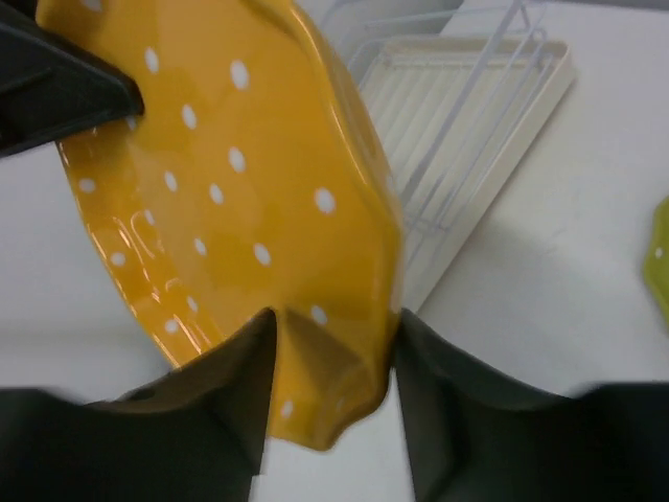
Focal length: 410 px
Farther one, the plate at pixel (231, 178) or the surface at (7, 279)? the surface at (7, 279)
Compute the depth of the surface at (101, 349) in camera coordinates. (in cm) ~70.8 centimeters
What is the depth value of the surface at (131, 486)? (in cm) ~4.9 centimeters
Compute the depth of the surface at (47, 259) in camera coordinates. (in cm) ~59.5 centimeters
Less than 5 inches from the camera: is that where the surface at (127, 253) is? no
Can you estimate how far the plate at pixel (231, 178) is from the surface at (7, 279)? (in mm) ~630 millimeters
